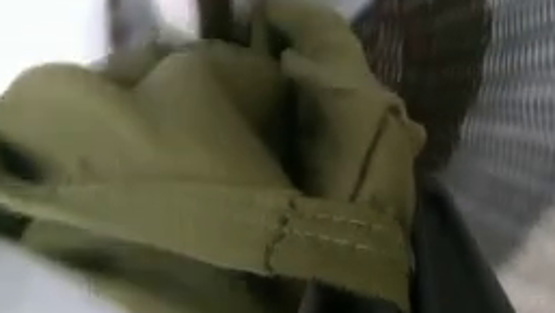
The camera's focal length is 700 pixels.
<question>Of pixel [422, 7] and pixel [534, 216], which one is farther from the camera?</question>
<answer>pixel [422, 7]</answer>
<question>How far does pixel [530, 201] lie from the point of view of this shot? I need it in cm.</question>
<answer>50.0</answer>
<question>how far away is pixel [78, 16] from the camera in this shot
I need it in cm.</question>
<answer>68.1</answer>
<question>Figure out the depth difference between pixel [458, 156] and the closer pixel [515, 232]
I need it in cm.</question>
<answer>11.4</answer>
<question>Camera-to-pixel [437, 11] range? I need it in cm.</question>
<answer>65.2</answer>
